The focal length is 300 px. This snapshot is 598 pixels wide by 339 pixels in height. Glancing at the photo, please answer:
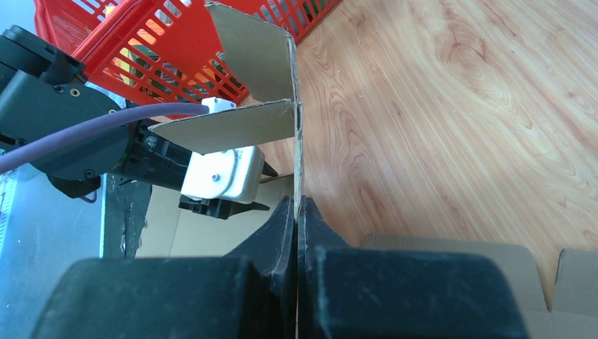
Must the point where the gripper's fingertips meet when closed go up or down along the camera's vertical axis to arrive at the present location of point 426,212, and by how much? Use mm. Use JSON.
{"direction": "down", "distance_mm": 34}

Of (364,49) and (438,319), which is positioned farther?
(364,49)

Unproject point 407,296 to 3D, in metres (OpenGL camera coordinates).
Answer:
(0.011, -0.013, -0.031)

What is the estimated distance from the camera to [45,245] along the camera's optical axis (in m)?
0.637

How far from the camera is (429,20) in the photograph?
43.8cm

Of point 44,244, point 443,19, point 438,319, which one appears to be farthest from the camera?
point 44,244

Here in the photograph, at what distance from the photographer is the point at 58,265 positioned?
1.954 ft

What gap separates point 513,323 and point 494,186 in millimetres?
356

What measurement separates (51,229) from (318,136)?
625 millimetres

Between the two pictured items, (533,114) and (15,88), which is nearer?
(15,88)

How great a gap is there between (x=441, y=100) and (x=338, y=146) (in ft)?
0.476

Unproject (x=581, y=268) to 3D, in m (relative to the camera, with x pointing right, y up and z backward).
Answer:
(0.241, -0.085, -0.253)

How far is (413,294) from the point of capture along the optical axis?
0.102 feet

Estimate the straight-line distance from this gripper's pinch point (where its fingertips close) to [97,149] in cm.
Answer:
12.2

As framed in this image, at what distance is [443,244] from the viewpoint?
0.327 m

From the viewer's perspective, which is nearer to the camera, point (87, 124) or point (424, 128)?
point (87, 124)

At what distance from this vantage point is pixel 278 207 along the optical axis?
4.94 inches

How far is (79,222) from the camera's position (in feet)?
2.022

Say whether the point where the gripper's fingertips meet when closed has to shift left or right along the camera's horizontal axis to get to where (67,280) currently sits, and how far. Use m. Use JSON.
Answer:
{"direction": "left", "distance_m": 0.019}

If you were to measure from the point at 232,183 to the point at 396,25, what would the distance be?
0.399 metres

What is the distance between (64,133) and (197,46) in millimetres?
296

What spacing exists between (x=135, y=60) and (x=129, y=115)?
10.22 inches

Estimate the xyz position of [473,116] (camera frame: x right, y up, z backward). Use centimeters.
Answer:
(21.5, 6.1, -36.3)

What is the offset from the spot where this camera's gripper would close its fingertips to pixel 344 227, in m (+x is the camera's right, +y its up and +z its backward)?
(0.067, -0.057, -0.233)

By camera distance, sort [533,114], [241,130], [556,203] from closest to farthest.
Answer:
[241,130], [556,203], [533,114]

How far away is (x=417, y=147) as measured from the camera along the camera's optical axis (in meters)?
0.379

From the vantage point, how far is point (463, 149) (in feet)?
1.163
